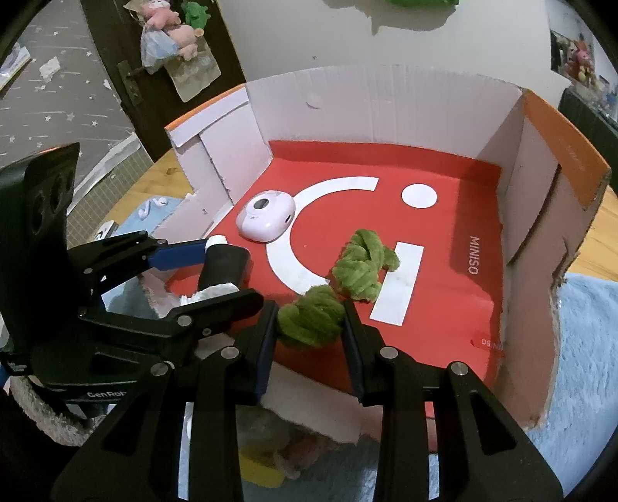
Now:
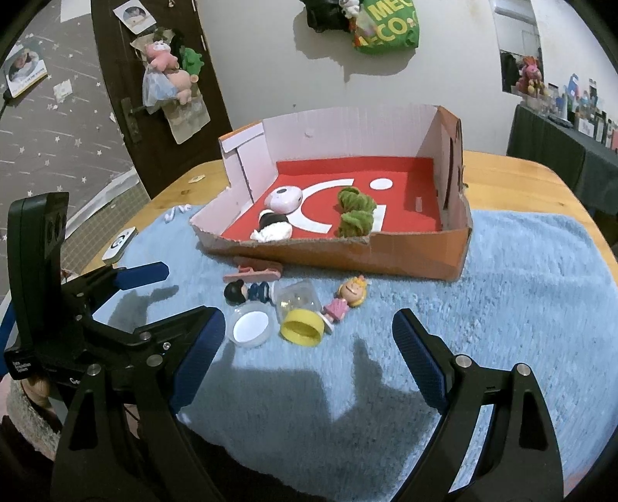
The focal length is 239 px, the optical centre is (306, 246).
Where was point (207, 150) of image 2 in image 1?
hidden
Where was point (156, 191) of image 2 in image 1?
[161, 153]
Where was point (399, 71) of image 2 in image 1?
[437, 27]
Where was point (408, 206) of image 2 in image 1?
[456, 256]
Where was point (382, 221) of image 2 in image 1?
[412, 289]
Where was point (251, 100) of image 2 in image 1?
[267, 51]
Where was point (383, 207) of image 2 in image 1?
[418, 251]
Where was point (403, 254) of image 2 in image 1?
hidden
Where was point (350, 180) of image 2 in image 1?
[373, 181]
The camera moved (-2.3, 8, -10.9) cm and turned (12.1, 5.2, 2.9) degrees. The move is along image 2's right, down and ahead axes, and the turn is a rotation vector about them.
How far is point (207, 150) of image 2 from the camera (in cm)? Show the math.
Same point in image 1: hidden, so can't triangulate
Depth by eye: about 138.9 cm
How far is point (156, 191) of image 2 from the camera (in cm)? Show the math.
Same point in image 1: (161, 153)
Lens distortion: too large to triangulate
Depth by eye: about 107.9 cm
